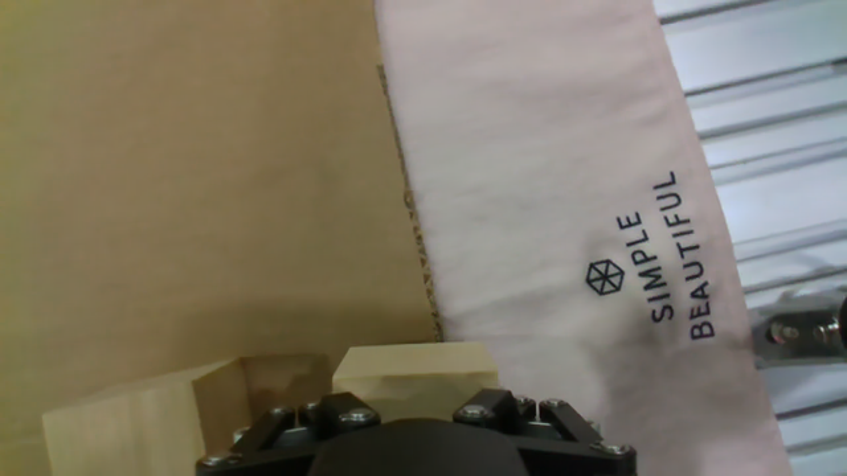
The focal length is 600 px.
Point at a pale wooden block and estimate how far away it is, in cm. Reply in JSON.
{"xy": [139, 430], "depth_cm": 22.9}
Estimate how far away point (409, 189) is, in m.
0.296
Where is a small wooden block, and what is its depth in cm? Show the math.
Location: (416, 381)
Edges: (334, 384), (498, 380)
Apparent span = √((498 - 334)² + (384 - 380)²) = 164 px
Actual span ≈ 4.5 cm
Distance from the camera = focal length × actual span / apparent span = 600 × 4.5 / 164 = 16.5 cm
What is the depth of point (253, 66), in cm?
29.5
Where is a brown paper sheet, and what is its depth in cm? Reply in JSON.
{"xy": [207, 242], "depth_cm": 29.2}
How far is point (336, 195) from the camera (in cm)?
29.3
